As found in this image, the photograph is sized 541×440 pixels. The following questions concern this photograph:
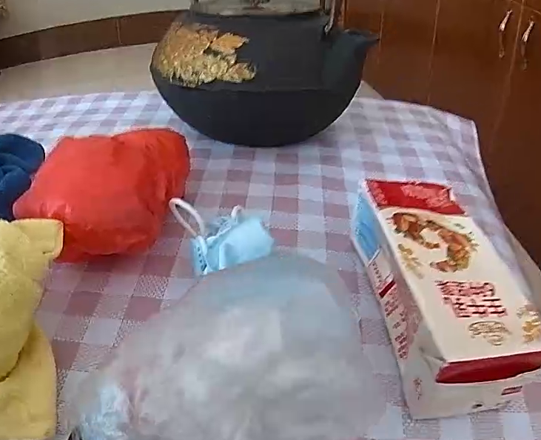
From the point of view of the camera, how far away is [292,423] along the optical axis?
89mm

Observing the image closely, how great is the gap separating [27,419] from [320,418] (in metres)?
0.106

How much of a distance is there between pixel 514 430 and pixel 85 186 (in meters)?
0.201

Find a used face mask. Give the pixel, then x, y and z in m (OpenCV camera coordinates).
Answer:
(228, 242), at (-0.014, 0.008, 0.154)

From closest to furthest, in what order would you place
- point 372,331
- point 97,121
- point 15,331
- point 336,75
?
point 15,331, point 372,331, point 336,75, point 97,121

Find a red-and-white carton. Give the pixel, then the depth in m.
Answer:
[442, 290], 0.158 m

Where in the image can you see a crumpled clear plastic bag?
(220, 372)

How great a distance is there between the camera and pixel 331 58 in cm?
26.8

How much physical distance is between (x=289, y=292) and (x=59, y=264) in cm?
15.6

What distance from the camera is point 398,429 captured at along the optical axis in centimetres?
14.7

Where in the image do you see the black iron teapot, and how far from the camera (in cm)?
(257,68), 25.9 cm

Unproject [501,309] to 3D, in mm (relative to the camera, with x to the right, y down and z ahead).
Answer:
(88, 28, 153)

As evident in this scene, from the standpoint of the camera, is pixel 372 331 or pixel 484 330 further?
pixel 372 331

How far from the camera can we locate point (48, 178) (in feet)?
0.608

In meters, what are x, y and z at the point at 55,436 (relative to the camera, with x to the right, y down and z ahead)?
(-0.076, 0.075, 0.135)

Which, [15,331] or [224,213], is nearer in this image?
[15,331]

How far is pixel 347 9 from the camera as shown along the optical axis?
1918 millimetres

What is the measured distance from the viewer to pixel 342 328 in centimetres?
10.0

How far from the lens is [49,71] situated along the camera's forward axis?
2.047m

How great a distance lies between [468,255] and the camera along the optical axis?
0.179m

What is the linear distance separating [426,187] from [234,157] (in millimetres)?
133
